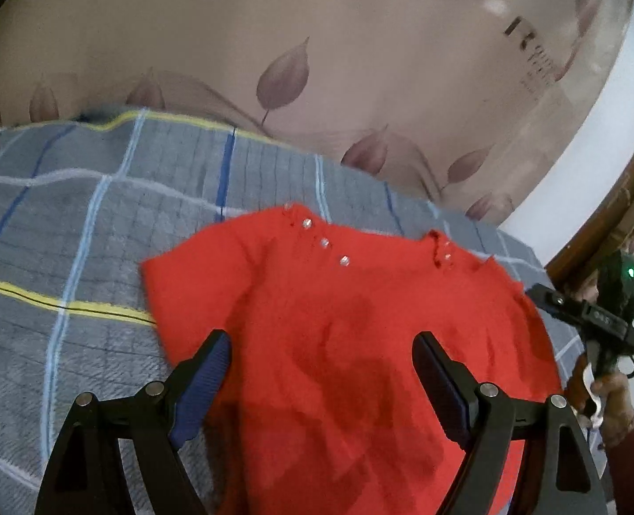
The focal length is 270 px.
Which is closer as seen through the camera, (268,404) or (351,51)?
(268,404)

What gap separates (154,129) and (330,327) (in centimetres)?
24.8

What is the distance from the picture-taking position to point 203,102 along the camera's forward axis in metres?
0.25

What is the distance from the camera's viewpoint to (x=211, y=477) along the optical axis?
0.298ft

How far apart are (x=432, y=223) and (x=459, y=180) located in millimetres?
100

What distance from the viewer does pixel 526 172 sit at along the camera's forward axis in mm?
388

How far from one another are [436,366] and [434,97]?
12.45 inches

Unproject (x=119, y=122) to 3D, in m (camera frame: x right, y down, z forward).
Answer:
(-0.211, -0.144, 0.206)

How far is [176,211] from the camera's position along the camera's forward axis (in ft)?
0.61

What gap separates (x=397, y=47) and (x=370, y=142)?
0.13 meters

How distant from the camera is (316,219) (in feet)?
0.80

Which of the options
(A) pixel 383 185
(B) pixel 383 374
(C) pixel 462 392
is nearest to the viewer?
(C) pixel 462 392

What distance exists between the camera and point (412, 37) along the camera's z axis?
211mm

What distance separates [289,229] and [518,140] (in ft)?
1.31

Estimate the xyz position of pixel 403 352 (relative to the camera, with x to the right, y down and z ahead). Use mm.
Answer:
(53, 58, 153)

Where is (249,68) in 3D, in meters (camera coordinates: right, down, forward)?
(-0.072, -0.200, 0.231)

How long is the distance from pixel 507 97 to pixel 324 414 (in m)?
0.41

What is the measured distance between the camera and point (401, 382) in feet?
0.45

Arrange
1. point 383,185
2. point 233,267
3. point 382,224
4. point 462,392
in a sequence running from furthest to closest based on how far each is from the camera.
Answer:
point 383,185 > point 382,224 > point 233,267 > point 462,392

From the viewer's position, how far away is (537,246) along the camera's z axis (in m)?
0.62

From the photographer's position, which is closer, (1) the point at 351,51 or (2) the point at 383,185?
(1) the point at 351,51

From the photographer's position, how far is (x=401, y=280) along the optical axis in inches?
8.37
